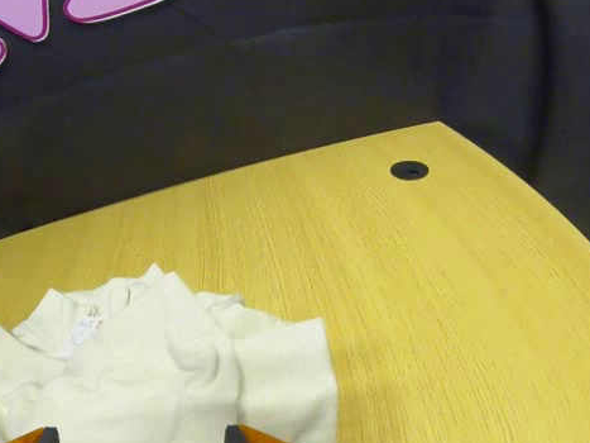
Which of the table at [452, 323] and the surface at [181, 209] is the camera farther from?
I think the surface at [181, 209].
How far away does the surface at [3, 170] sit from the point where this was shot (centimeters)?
Its depth is about 47.4 cm.
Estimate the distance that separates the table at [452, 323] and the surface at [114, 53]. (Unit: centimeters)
Estimated: 50.3 cm.
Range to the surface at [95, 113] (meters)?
The depth is 0.485 m.
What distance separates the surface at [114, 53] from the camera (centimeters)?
Around 43.9 cm.
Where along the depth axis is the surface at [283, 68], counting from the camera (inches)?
About 21.4 in from the camera.
